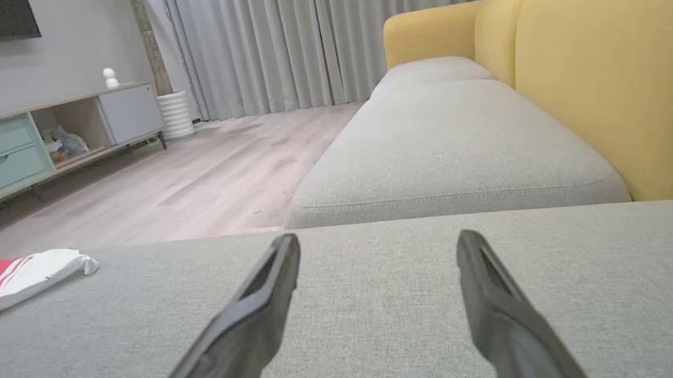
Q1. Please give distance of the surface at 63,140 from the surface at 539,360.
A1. The distance is about 2.962 metres.

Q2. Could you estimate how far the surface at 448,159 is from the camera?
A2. 0.661 metres from the camera.

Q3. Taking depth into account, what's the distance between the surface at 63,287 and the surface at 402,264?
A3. I get 0.363 metres.

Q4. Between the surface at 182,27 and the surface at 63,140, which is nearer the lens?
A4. Pretty sure it's the surface at 63,140.

